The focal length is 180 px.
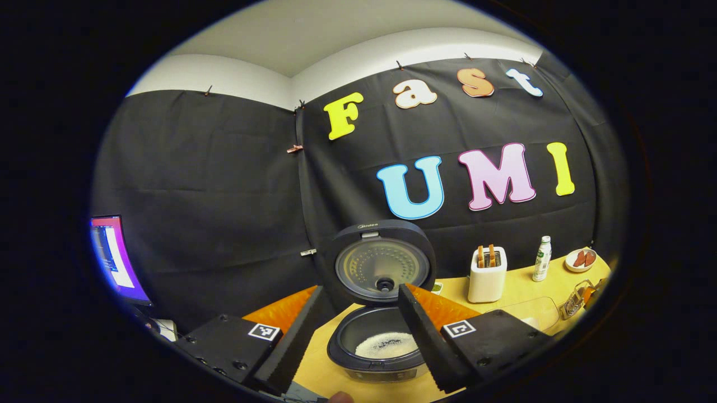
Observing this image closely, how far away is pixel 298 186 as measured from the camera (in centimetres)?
110.9

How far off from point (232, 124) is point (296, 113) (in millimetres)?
575

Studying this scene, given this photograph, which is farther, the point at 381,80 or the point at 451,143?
the point at 381,80

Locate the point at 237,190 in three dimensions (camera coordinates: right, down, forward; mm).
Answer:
(-607, -66, 750)

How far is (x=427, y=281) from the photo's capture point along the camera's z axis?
33.9cm

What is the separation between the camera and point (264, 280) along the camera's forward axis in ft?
2.499

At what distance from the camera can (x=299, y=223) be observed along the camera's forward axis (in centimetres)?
106.0

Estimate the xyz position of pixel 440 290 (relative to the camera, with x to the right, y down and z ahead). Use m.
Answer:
(0.345, 0.420, 0.610)

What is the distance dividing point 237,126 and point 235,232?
2.192 feet

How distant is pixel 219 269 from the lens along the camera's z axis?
575 mm

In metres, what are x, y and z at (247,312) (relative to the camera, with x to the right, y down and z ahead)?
(-0.552, 0.627, 0.600)

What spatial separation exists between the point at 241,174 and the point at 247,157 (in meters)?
0.128

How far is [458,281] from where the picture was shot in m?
0.651

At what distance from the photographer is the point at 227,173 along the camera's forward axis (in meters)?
0.710

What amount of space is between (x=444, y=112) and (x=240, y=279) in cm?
138.5

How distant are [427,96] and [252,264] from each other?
1.354 meters

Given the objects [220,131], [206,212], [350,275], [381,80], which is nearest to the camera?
[350,275]

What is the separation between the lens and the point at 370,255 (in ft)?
1.225

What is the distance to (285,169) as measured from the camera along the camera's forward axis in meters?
1.041

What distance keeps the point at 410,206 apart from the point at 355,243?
0.558 m

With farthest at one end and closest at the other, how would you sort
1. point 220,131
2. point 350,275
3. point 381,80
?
point 381,80, point 220,131, point 350,275

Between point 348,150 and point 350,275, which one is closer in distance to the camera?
point 350,275

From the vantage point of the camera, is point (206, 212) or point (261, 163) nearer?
point (206, 212)
